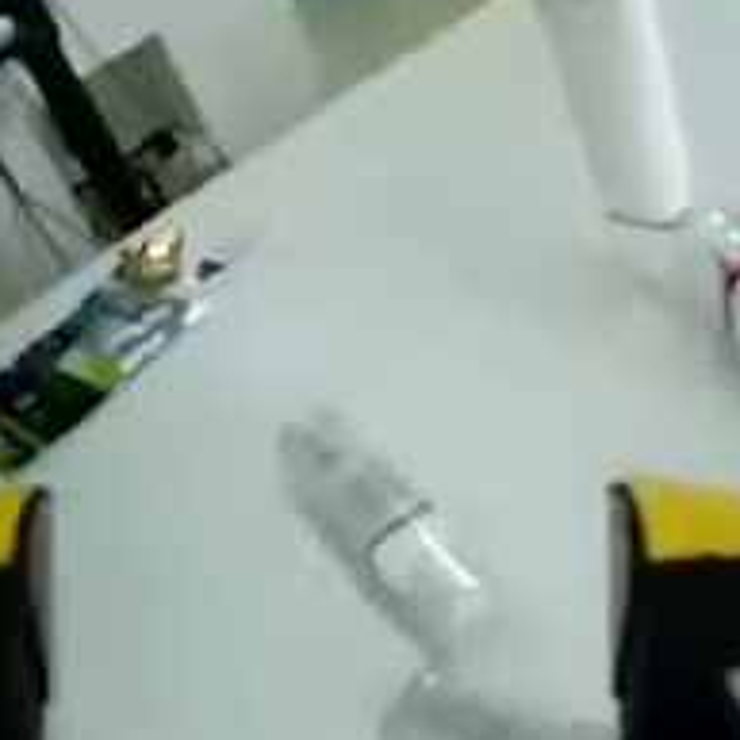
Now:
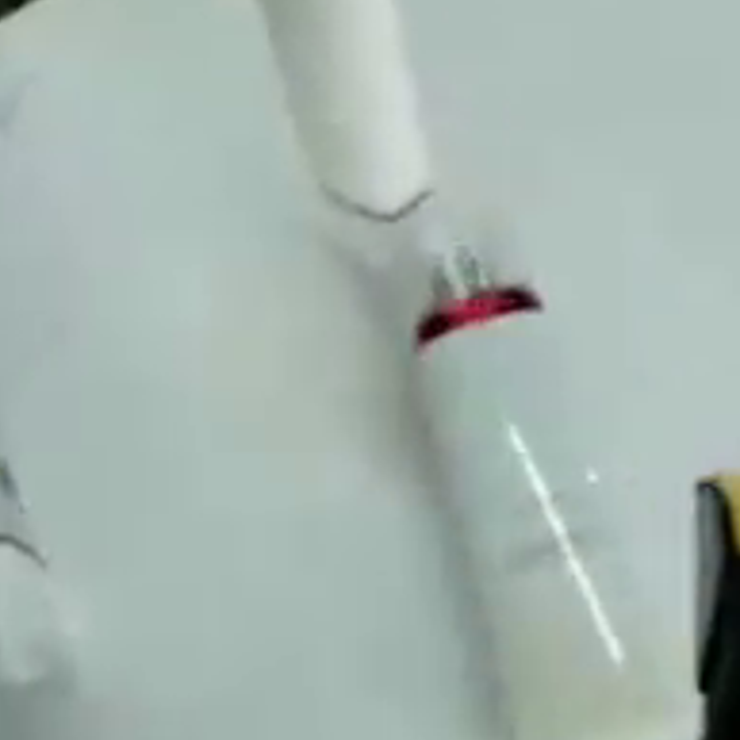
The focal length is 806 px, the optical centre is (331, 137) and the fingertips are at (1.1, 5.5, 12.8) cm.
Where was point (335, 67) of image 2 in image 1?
[632, 110]
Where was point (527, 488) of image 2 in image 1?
out of view
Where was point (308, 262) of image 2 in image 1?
[599, 282]
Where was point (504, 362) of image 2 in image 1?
out of view
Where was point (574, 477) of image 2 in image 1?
out of view
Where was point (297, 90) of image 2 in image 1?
[597, 137]
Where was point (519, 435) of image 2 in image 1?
out of view
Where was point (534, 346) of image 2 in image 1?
out of view
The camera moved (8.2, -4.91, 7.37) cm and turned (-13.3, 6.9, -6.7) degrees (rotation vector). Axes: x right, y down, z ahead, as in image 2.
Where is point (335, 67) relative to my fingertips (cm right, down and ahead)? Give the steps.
Same point in image 1: (632, 110)
Lens distortion: too large to triangulate
Depth ≈ 22.6 cm
Right of the camera = (x - centre x) × depth / focal length = (335 - 331) × 22.6 / 806 = 0.1 cm
Down from the camera = (y - centre y) × depth / focal length = (67 - 137) × 22.6 / 806 = -2.0 cm
Offset = (right, down, depth) - fingertips = (0.1, -2.0, 22.6) - (1.1, 5.5, 12.8) = (-1.0, -7.5, 9.8) cm
Would the fingertips close on that exact spot? no
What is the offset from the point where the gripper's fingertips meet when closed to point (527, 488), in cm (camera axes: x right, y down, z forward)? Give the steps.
Same point in image 1: out of view, so can't triangulate
Depth ≈ 17.0 cm
Right of the camera ≈ 4.5 cm
Down from the camera ≈ 8.2 cm
Offset = (right, down, depth) - fingertips = (4.5, 8.2, 17.0) - (1.1, 5.5, 12.8) = (3.4, 2.7, 4.2) cm
Would the fingertips close on that exact spot? no
